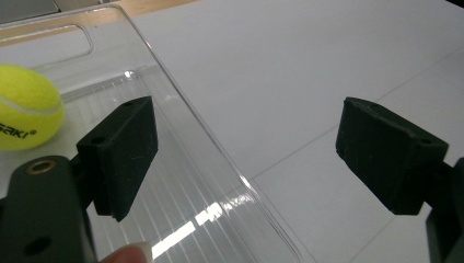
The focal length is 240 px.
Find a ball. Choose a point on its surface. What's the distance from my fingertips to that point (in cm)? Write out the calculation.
Where the fingertips would meet: pixel (242, 121), depth ≈ 10.8 cm
Ball: pixel (24, 106), depth ≈ 16.8 cm
Forward = object depth - fingertip depth = 16.8 - 10.8 = 6.0 cm
Right of the fingertips ≈ -15.3 cm
Down from the fingertips ≈ -1.3 cm
Straight-line distance = sqrt(forward^2 + right^2 + down^2) = sqrt(6.0^2 + (-15.3)^2 + (-1.3)^2) = 16.5 cm
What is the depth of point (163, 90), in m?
0.257
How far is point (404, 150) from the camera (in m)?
0.072
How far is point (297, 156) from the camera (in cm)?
22.1
